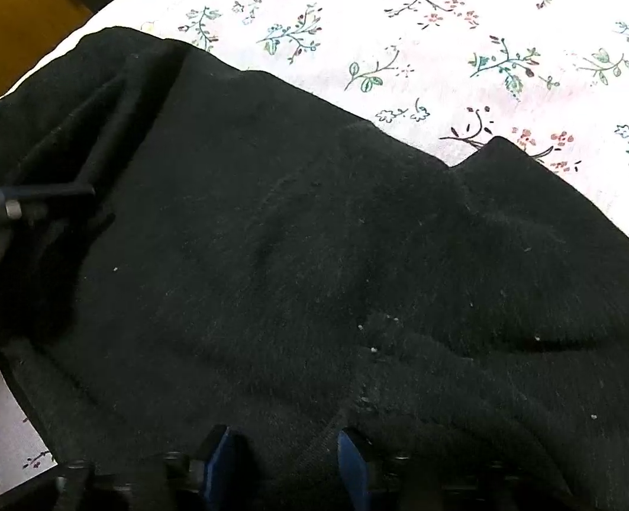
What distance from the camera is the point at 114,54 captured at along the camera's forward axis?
0.218 m

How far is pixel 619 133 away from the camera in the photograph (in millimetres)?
151

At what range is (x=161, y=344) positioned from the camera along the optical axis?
6.26 inches

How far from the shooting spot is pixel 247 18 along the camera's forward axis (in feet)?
0.870

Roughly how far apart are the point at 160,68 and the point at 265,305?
6.24 inches

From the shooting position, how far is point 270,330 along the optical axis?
0.146m

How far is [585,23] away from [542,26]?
0.091 feet

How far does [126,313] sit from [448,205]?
0.131 m

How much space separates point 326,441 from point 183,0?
323 mm

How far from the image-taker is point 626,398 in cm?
9.8

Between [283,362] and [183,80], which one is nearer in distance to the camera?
[283,362]

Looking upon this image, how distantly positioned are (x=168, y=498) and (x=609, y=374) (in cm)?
11.8

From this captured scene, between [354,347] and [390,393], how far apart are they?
0.063 feet

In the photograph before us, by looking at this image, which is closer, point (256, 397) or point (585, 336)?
point (585, 336)

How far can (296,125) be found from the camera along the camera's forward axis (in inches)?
7.61

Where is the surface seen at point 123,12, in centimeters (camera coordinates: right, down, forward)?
(-15.7, -21.6, 31.0)

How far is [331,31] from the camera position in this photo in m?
0.229

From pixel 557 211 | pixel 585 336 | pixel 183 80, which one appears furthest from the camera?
pixel 183 80

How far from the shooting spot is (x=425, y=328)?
0.128 m

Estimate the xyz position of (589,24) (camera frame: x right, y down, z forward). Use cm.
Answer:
(14.6, -13.1, 17.9)

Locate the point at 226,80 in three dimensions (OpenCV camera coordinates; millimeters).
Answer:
(-45, -96, 220)

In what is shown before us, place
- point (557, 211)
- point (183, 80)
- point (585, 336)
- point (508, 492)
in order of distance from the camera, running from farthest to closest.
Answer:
point (183, 80), point (557, 211), point (585, 336), point (508, 492)
